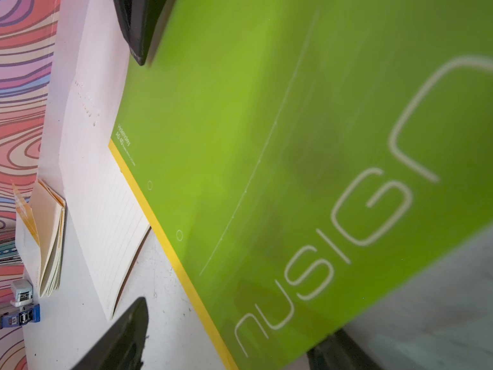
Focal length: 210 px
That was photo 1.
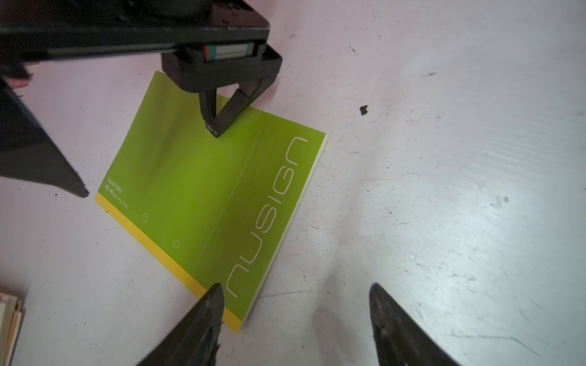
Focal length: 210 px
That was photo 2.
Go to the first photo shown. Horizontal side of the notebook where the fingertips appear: right
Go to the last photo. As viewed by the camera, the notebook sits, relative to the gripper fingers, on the left.
